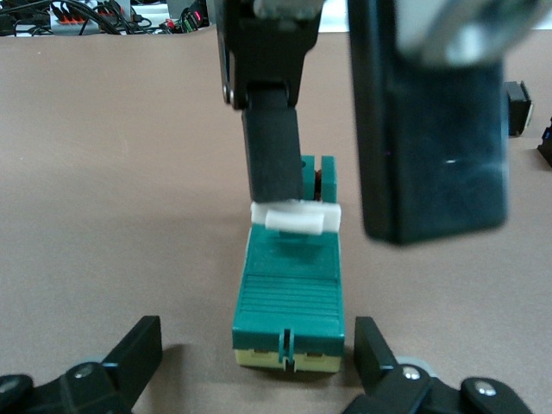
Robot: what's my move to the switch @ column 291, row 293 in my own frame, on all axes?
1.6 centimetres to the right, 3.1 centimetres up and 2.5 centimetres back to reach the switch @ column 291, row 293.
